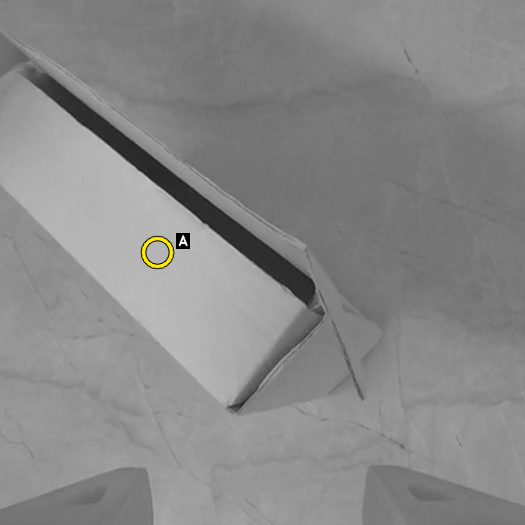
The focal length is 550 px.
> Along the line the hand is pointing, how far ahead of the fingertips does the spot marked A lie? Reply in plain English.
8.9 centimeters from the fingertips.
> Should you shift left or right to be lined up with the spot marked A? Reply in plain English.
Pretty sure it's left.
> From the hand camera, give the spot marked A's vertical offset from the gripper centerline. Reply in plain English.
Offset is 0.8 centimeters up.
